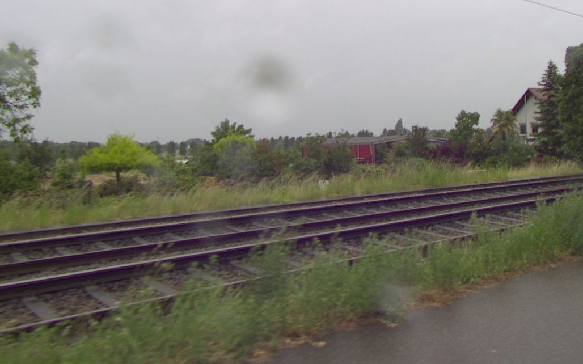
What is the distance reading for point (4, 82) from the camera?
22.5 meters

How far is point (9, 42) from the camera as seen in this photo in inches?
895

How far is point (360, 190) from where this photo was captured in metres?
16.6

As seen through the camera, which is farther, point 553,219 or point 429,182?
point 429,182

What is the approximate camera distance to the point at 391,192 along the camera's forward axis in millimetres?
16217

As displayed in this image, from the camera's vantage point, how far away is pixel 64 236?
33.4 ft

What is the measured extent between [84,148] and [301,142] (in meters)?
24.1

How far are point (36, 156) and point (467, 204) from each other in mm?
18370

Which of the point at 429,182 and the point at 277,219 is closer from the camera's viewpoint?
the point at 277,219

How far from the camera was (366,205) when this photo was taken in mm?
13989

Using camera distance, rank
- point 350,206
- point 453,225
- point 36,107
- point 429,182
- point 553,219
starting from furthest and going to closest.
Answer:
point 36,107 > point 429,182 > point 350,206 > point 453,225 > point 553,219

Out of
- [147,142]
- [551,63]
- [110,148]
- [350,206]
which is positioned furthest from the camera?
[551,63]

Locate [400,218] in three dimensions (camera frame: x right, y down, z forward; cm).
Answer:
(221, 69, 1145)

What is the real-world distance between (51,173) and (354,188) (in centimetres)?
1536

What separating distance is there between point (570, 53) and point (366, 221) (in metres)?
26.6

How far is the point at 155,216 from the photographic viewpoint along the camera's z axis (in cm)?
1219

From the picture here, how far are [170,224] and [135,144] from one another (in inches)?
545

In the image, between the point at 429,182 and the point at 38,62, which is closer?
the point at 429,182

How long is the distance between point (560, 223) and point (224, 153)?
33.4 m

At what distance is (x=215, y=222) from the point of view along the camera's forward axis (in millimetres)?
11311

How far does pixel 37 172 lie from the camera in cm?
2105

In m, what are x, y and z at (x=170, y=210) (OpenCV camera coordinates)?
(-2.69, 0.59, 12.71)

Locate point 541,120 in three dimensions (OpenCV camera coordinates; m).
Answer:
(24.02, -5.71, 53.63)
